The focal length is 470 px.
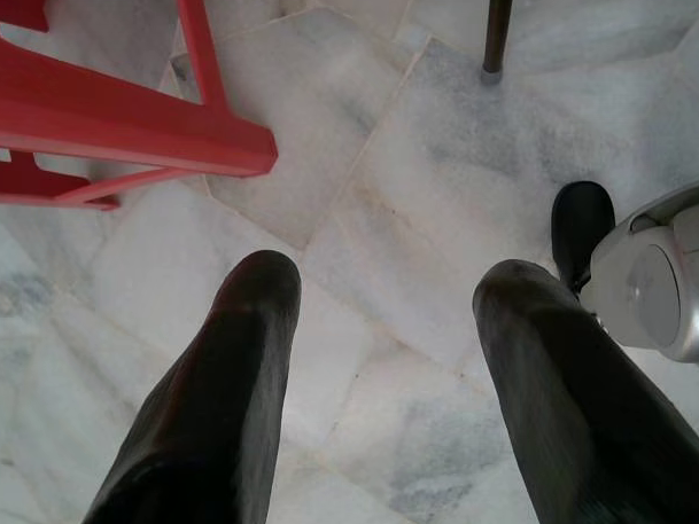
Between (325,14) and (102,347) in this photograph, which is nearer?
(325,14)

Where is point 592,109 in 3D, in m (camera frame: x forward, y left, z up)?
(0.541, -0.289, 0.182)

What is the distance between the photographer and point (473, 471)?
65.6 centimetres

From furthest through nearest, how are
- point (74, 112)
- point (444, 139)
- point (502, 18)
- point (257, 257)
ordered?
point (444, 139), point (502, 18), point (74, 112), point (257, 257)

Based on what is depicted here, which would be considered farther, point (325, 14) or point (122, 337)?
point (122, 337)

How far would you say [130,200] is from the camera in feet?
2.373

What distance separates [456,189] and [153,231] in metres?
0.465

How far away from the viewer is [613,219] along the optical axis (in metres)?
0.544

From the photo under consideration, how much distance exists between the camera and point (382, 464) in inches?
27.37

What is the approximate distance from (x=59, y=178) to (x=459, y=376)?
0.626 metres

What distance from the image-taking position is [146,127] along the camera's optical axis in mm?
429

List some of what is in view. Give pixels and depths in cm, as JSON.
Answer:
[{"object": "floor", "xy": [421, 217], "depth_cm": 61.3}]

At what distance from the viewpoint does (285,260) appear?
0.333 feet

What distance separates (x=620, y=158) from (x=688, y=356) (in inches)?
15.10

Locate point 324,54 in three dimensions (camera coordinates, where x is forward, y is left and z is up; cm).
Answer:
(60.5, 3.3, 27.3)

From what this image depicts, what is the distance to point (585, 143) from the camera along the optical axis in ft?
1.801

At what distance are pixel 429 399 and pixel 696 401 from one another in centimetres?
33.2

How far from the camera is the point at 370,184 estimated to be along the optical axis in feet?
2.042
